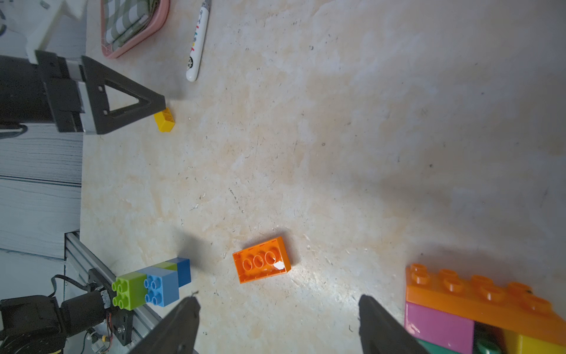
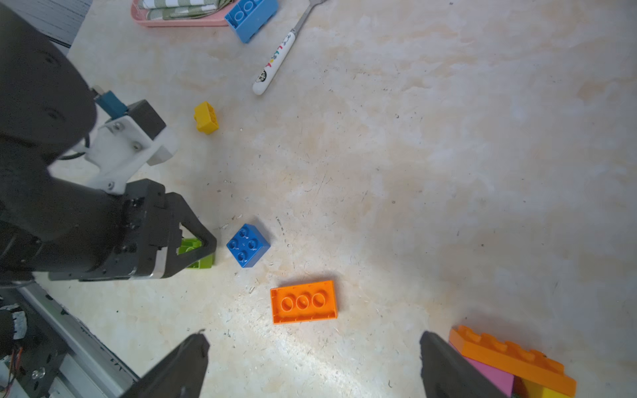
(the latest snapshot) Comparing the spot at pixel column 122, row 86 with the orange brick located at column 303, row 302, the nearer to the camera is the orange brick located at column 303, row 302.
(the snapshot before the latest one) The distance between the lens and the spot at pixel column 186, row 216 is 11.2 inches.
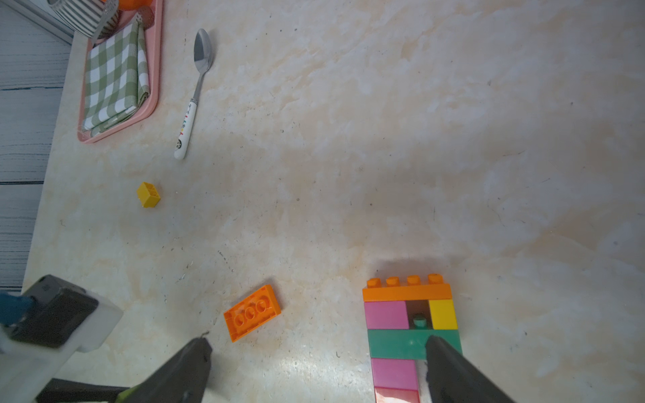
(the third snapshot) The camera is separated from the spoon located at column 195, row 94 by 13.1 inches.
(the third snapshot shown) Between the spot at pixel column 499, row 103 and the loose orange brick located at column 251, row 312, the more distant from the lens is the loose orange brick located at column 251, row 312.
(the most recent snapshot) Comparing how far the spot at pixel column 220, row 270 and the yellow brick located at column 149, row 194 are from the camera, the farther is the yellow brick located at column 149, row 194.
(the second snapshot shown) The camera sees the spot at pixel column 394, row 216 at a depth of 8.4 inches.
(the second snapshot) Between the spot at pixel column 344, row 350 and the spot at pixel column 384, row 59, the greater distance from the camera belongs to the spot at pixel column 384, row 59.
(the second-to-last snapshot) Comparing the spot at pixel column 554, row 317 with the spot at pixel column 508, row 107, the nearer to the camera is the spot at pixel column 554, row 317.
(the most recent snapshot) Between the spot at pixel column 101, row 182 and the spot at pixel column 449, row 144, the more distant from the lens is the spot at pixel column 101, row 182.
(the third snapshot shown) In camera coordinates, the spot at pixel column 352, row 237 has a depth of 8.8 inches.
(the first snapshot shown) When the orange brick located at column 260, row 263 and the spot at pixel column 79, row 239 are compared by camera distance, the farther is the spot at pixel column 79, row 239.
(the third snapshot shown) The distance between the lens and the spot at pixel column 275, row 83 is 11.3 inches.
